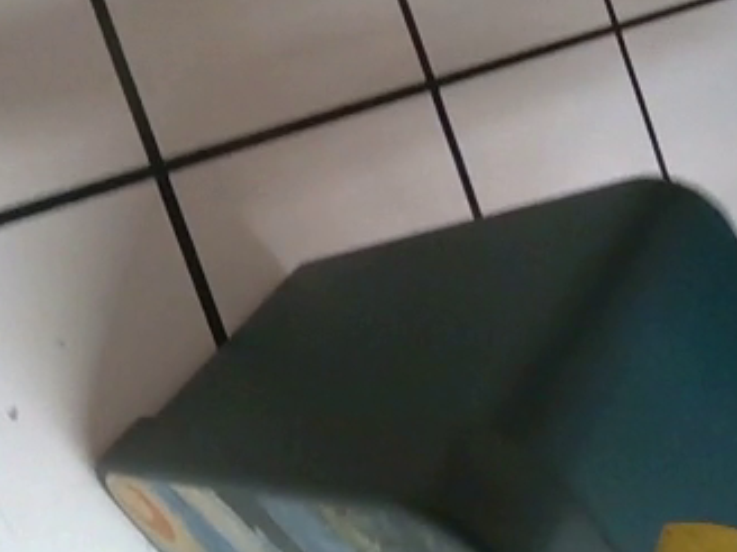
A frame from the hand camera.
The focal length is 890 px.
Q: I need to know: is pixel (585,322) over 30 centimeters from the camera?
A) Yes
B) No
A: B
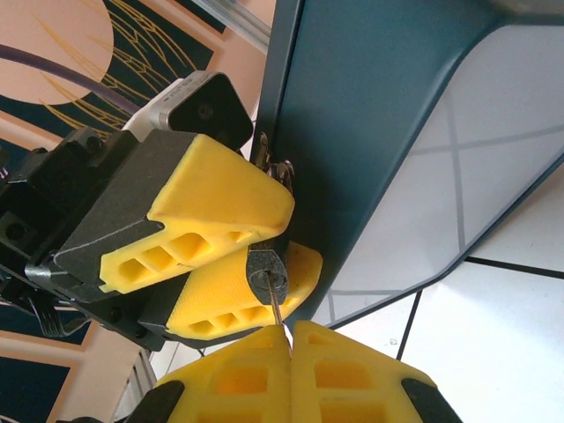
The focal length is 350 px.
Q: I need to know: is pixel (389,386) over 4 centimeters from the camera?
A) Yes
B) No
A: A
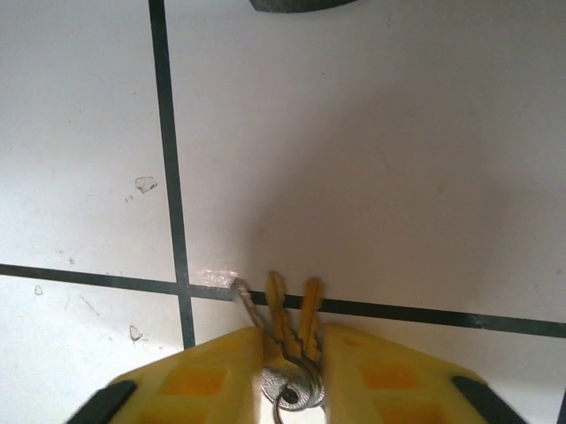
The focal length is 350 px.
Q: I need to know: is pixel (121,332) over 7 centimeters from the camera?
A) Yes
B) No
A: A
